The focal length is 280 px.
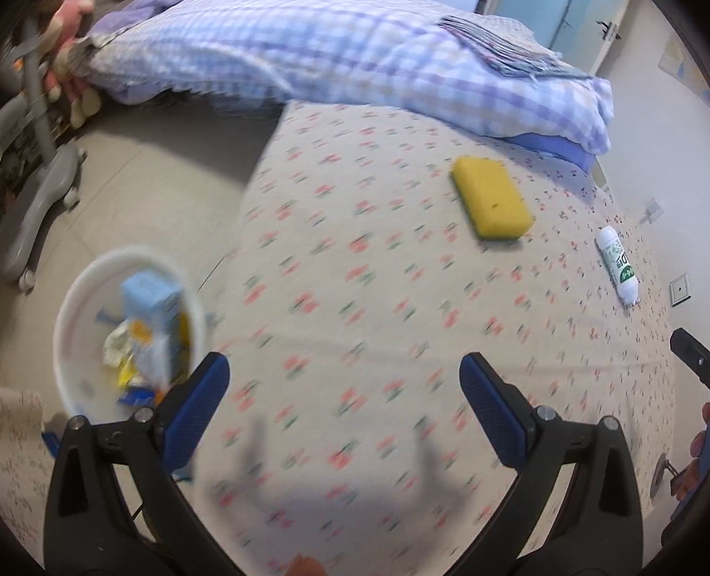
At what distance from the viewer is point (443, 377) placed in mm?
182

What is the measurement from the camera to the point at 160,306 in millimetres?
177

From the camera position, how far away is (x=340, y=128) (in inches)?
11.13

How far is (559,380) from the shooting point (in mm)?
191

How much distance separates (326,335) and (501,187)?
21.0 cm

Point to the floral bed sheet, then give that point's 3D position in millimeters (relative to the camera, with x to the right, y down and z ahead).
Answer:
(378,310), at (16, 16, 196)

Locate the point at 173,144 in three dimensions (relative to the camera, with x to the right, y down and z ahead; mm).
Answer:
(-584, -462, 661)

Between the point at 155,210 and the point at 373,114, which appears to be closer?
the point at 373,114

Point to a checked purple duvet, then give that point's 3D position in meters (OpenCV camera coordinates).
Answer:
(355, 54), at (0.005, -0.355, 0.311)

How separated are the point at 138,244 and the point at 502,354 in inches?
28.80

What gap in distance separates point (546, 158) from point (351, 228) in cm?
34.6

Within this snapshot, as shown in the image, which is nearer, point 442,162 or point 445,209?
point 445,209

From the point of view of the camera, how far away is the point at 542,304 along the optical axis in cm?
21.9

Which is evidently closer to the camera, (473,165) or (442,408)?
(442,408)

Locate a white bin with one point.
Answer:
[81,310]

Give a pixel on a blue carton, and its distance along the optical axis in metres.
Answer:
(153, 319), 0.179 metres

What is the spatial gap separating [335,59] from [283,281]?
374mm

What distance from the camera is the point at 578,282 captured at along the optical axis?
9.42 inches

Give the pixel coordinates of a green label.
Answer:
(618, 265)

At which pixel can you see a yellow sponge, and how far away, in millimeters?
(492,198), 220 millimeters

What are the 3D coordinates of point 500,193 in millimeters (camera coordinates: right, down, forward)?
(137, -87, 224)

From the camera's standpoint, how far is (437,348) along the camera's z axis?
190 millimetres

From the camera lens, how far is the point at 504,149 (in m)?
0.311
